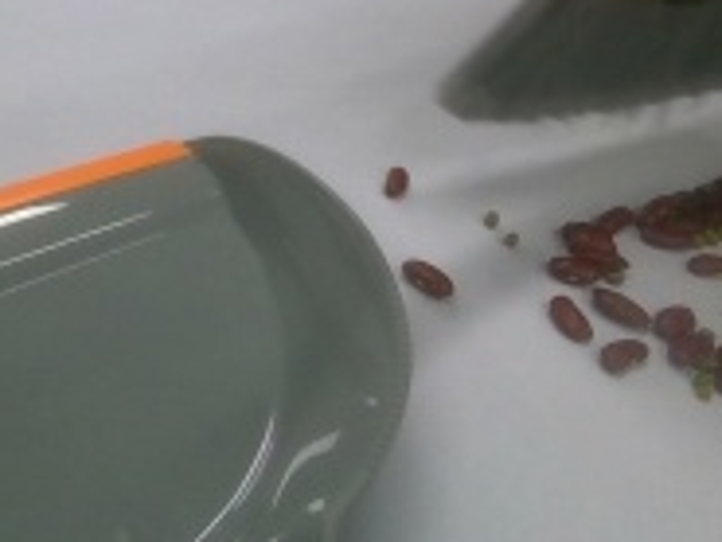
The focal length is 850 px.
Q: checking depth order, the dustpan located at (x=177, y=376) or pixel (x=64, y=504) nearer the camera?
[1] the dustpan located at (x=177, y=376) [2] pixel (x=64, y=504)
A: 2
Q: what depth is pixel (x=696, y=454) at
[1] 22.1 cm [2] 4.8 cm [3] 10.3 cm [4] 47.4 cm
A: 1
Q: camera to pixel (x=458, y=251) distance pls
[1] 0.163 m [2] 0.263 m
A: 2
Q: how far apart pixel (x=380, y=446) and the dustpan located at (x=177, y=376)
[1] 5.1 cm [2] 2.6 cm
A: 1
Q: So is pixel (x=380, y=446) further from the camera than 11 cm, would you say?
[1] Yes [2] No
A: 1
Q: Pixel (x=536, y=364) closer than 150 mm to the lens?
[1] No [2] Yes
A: 1
